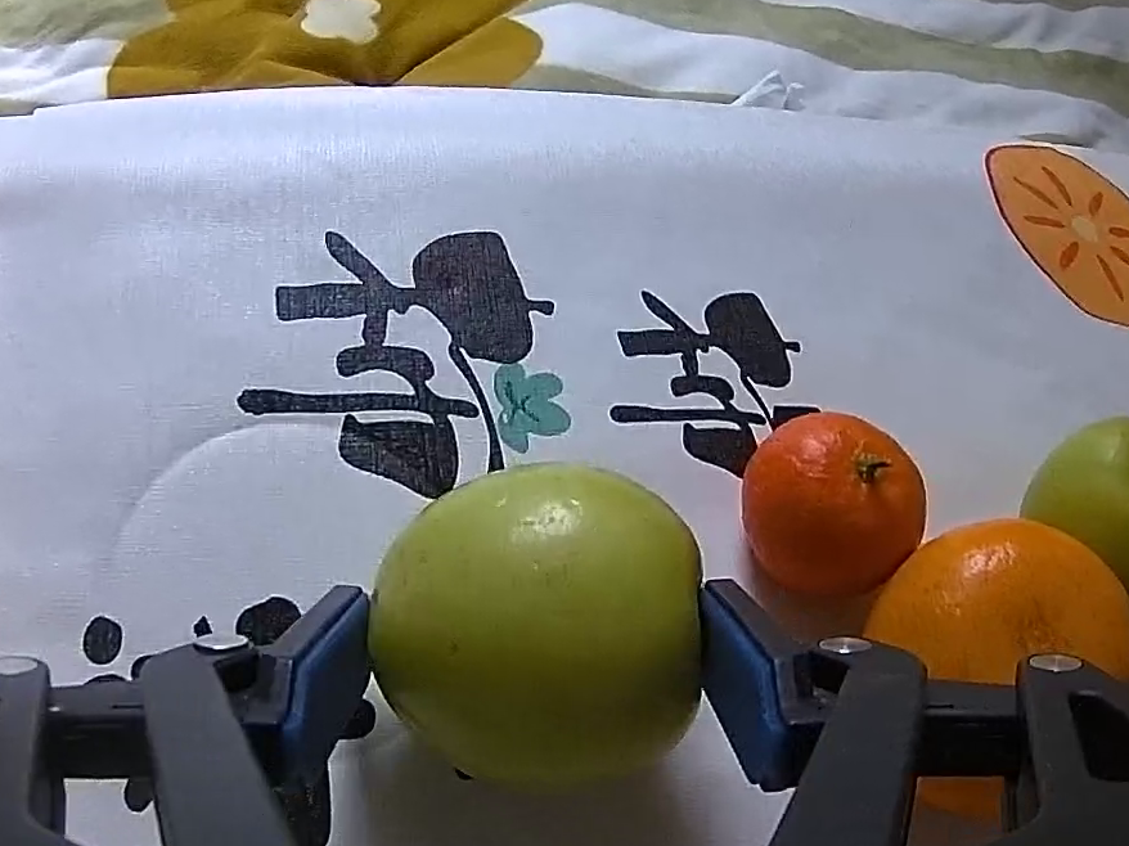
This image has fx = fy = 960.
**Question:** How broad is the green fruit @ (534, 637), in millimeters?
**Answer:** 47 millimeters

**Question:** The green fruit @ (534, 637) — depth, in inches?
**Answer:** 4.9 inches

